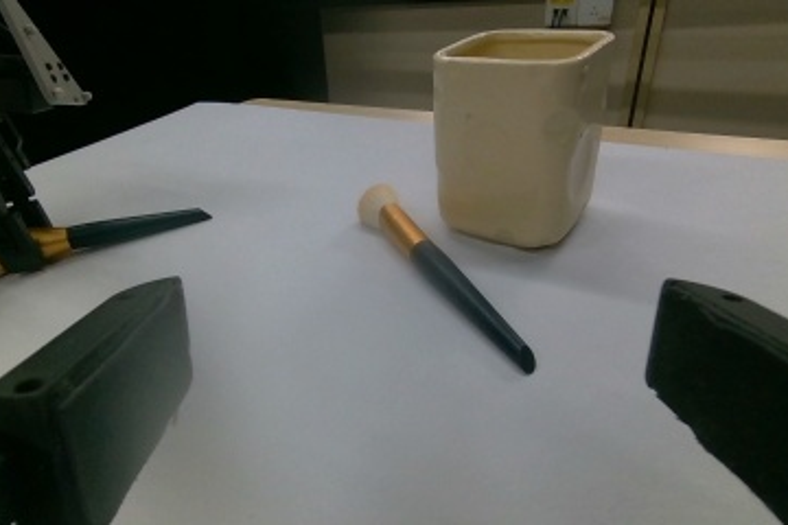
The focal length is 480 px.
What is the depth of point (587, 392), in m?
0.196
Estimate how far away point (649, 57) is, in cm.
126.0
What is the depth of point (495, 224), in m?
0.281
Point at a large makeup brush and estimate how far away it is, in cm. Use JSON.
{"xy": [381, 213], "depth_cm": 30.7}
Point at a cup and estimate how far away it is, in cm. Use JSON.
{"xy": [519, 79], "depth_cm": 22.9}
